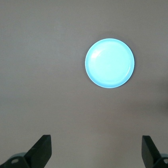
Exceeds 100 mm in width: the light blue plate at pixel (x=109, y=63)?
a) Yes
b) No
Answer:
a)
Need depth of the light blue plate at pixel (x=109, y=63) from the camera.
a) 975 mm
b) 591 mm
Answer:
b)
